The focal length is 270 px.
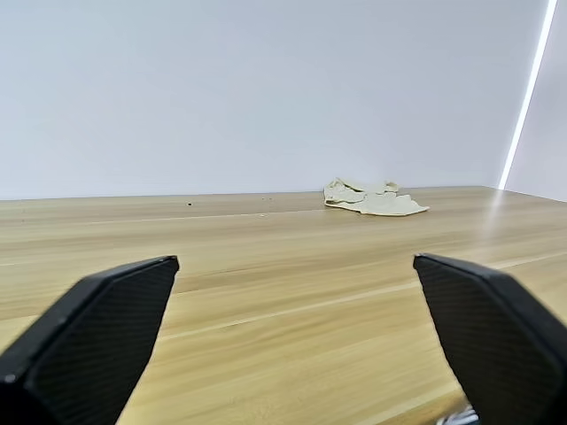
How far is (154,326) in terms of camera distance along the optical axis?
0.085 metres

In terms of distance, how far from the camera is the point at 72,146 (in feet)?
1.603

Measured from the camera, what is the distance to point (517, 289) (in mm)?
61

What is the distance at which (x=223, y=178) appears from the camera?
60.8 centimetres

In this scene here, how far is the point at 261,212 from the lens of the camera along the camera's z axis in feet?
1.697

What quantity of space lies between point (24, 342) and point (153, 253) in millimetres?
317

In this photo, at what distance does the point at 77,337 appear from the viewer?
0.054 meters

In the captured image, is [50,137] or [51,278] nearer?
[51,278]

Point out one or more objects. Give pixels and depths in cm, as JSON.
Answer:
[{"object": "crumpled pale cloth", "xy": [372, 197], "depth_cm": 64.4}]

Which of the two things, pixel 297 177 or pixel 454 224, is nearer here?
pixel 454 224

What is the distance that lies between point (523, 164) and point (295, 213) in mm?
790

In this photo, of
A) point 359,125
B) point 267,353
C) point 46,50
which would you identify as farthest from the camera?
point 359,125

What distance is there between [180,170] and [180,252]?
28.6 cm

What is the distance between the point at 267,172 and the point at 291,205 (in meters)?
0.119

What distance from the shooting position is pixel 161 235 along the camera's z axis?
39.7 cm

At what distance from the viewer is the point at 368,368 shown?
0.631 ft

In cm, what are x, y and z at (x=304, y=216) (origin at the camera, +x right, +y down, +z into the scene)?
(3.2, -2.7, 51.7)

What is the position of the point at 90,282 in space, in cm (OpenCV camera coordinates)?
(-4.7, 1.2, 6.4)
